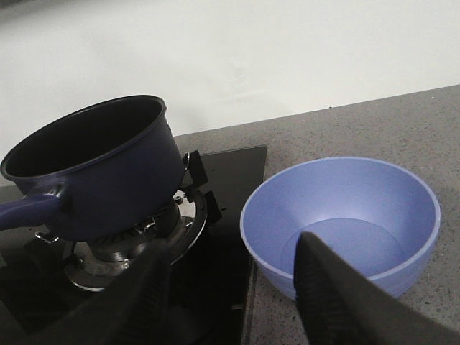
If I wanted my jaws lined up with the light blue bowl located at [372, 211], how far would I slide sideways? 12.9 centimeters to the right
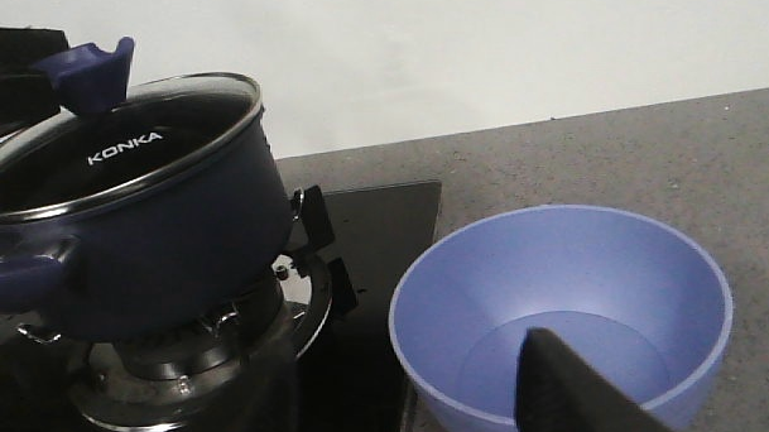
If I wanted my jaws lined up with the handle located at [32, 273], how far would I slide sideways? 16.1 centimeters to the left
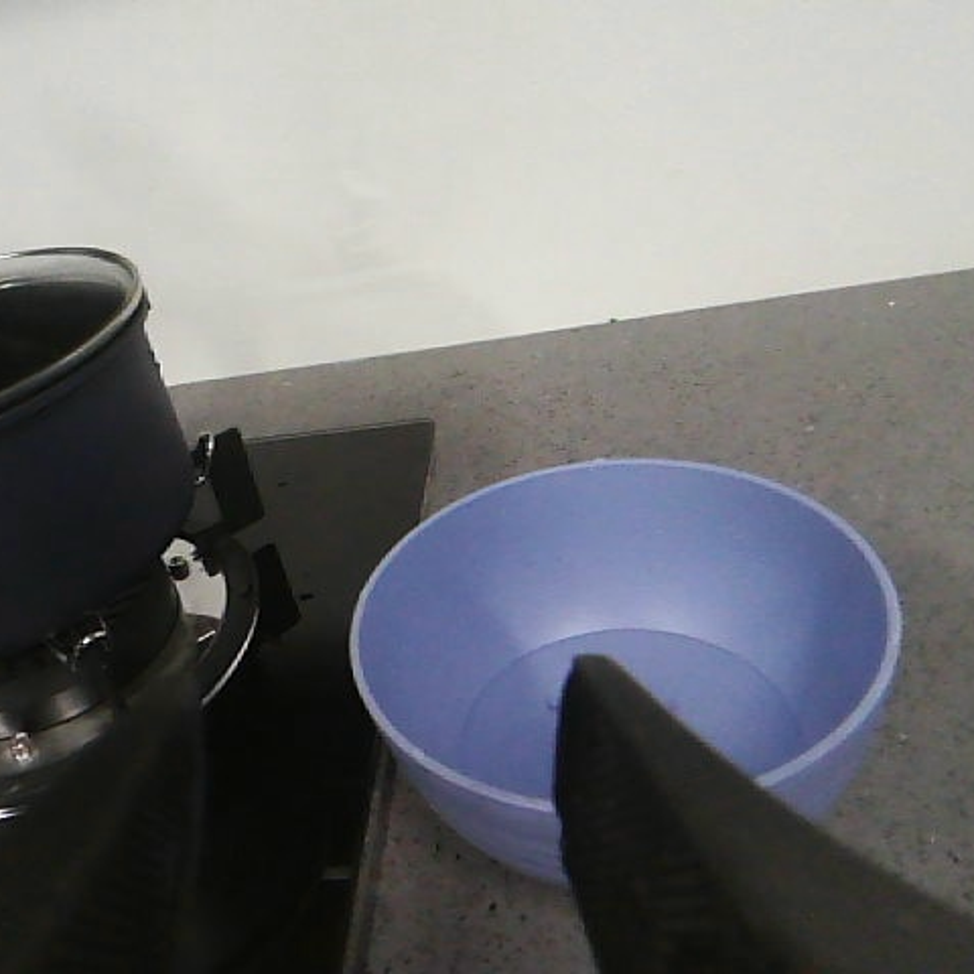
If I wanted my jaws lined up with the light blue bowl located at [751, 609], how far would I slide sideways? 12.4 centimeters to the right
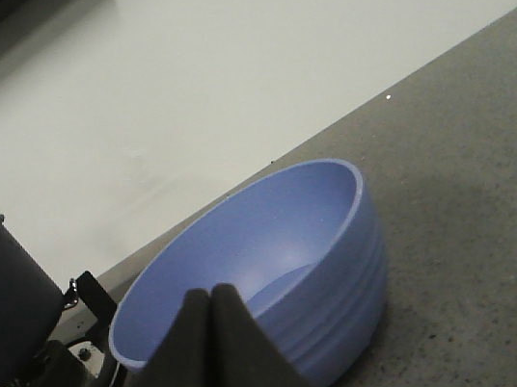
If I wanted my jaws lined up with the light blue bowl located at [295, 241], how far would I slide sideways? 5.7 centimeters to the right
